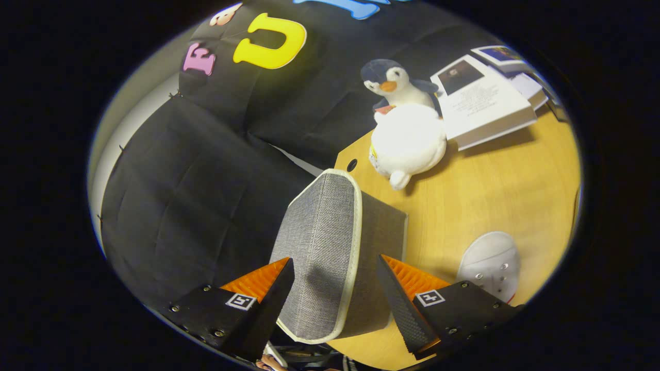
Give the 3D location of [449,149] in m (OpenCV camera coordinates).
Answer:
(0.230, -0.099, 0.274)

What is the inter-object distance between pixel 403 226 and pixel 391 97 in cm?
31.1

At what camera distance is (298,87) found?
0.553 metres

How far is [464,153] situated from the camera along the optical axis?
0.239 metres

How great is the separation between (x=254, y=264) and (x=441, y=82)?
1.161 meters

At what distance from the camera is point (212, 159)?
822 mm

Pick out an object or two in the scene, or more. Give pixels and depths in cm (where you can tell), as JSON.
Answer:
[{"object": "white shoe", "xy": [492, 263]}, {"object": "grey fabric storage box", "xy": [330, 247], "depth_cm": 16.6}, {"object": "wooden table", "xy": [495, 190]}, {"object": "plush penguin", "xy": [405, 129], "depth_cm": 26.3}]

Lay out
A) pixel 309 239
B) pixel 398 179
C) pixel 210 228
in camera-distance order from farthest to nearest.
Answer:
pixel 210 228, pixel 398 179, pixel 309 239

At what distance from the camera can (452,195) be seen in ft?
0.771

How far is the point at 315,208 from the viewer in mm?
199

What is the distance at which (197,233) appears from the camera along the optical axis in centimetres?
67.8

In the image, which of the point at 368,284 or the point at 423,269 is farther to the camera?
the point at 423,269

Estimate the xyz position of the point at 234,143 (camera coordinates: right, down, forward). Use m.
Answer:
(-0.642, -0.354, 0.896)

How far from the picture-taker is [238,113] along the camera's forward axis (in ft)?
2.590

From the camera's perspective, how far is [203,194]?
76.1 centimetres

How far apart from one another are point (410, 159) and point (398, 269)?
225 mm

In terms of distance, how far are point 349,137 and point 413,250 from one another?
0.645m

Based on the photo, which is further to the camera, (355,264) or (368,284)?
(368,284)
